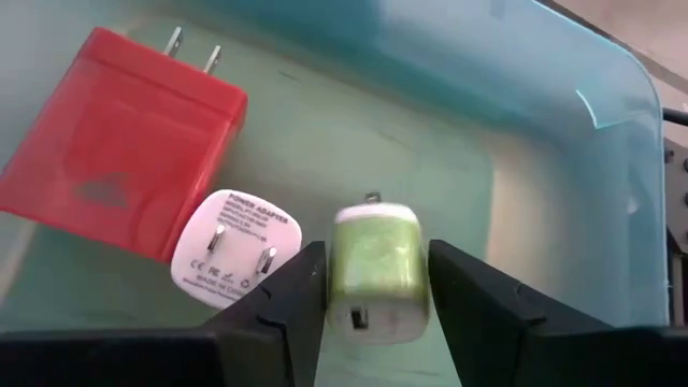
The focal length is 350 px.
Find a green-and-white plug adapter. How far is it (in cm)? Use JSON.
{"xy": [376, 269], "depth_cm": 9.3}
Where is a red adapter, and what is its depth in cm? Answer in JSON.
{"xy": [114, 140], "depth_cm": 9.2}
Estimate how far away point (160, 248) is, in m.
0.091
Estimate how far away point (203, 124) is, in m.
0.100
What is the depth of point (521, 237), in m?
0.165
